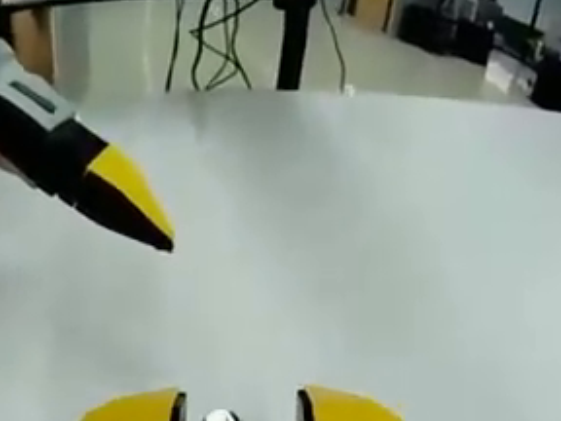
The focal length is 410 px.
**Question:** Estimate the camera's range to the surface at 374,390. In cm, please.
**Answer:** The surface at 374,390 sits about 20.1 cm away.

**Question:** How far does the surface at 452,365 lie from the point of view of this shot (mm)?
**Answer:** The camera is 220 mm from the surface at 452,365.

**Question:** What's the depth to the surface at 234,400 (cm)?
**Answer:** The surface at 234,400 sits about 18.6 cm away.

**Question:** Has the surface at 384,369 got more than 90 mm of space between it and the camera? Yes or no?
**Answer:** yes

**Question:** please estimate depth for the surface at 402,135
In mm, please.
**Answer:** About 474 mm.

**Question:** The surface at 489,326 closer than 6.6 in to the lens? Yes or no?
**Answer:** no

